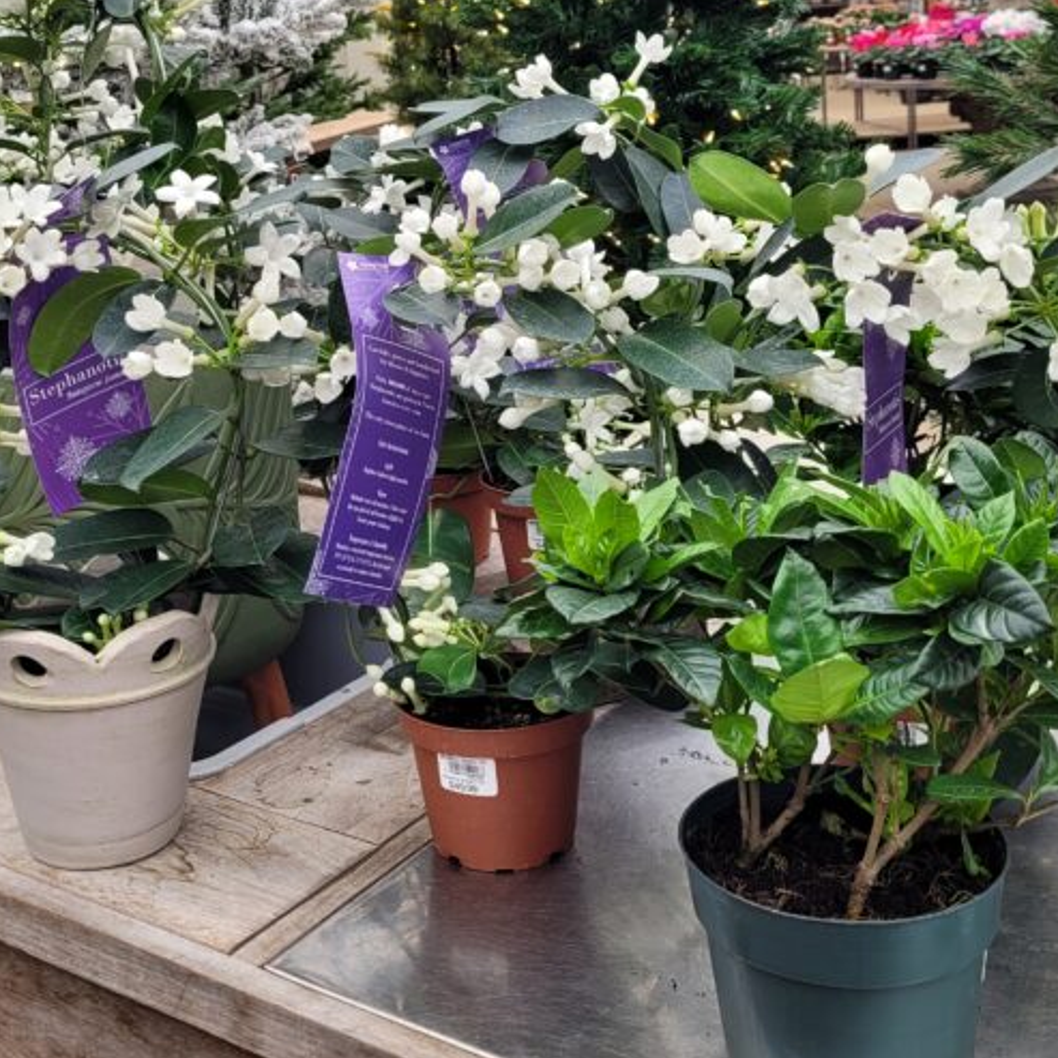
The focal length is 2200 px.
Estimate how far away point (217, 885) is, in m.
1.335
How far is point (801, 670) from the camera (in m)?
1.045
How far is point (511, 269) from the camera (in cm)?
125.3
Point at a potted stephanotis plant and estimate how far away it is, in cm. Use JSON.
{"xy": [101, 372], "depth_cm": 139.8}
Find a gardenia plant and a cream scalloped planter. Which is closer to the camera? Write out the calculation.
Gardenia plant: pixel (943, 657), depth ≈ 104.8 cm
Cream scalloped planter: pixel (95, 735), depth ≈ 132.1 cm
Comparison: 104.8 < 132.1
Closer to the camera: gardenia plant
